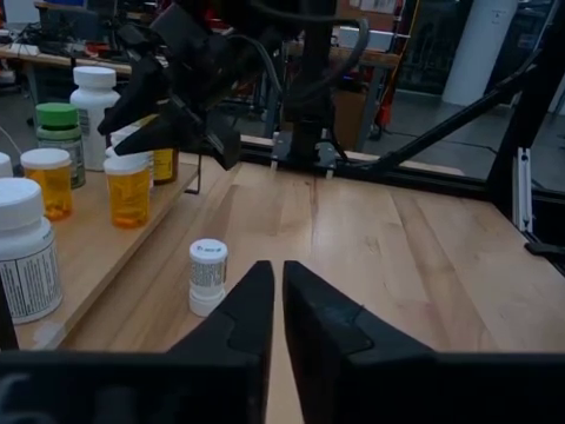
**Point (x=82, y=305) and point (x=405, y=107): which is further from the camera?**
Point (x=405, y=107).

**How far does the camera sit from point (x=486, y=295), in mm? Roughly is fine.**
464 millimetres.

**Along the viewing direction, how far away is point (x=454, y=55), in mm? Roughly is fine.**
4719 millimetres.

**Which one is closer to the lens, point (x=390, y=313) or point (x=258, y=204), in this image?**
Point (x=390, y=313).

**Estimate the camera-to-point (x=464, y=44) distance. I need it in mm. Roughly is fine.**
4604 millimetres.

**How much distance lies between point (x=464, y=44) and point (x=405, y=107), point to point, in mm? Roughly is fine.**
977 millimetres.

